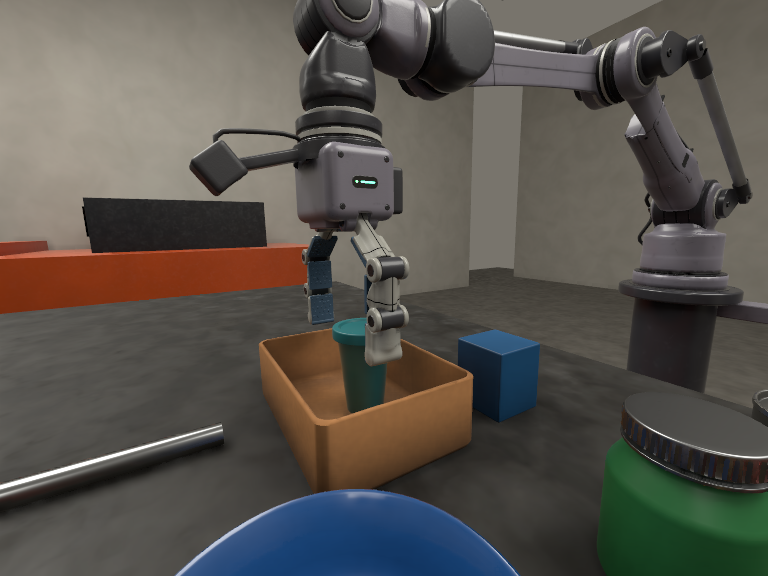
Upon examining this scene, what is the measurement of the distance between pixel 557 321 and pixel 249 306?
3.65m

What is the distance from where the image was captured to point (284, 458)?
23.5 centimetres

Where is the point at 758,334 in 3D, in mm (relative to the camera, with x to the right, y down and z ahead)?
(3473, 431, 3092)

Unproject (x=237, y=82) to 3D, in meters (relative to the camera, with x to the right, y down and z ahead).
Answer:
(-1.630, -2.286, 3.709)

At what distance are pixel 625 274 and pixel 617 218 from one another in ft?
2.95

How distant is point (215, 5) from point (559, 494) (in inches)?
193.27

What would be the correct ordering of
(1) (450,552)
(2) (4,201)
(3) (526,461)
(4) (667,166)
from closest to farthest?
1. (1) (450,552)
2. (3) (526,461)
3. (4) (667,166)
4. (2) (4,201)

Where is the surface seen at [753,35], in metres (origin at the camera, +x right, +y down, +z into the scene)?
(4.316, -2.949, 3.894)

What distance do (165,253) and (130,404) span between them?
2.52 meters

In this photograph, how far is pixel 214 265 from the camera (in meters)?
2.59

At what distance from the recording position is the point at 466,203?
568.0 centimetres

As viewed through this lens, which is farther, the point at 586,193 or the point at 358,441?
the point at 586,193

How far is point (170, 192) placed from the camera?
11.590ft

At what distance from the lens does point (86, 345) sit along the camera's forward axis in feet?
1.59

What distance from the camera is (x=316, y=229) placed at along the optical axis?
0.910ft

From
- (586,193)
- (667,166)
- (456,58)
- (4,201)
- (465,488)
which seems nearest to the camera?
(465,488)

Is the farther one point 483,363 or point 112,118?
point 112,118

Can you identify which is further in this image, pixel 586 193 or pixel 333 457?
pixel 586 193

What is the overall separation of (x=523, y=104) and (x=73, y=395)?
7793 mm

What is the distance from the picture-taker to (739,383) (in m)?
2.15

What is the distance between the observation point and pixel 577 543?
168 millimetres

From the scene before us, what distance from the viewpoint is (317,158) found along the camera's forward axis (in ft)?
0.73

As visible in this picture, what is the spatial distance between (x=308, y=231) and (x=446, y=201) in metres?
2.39
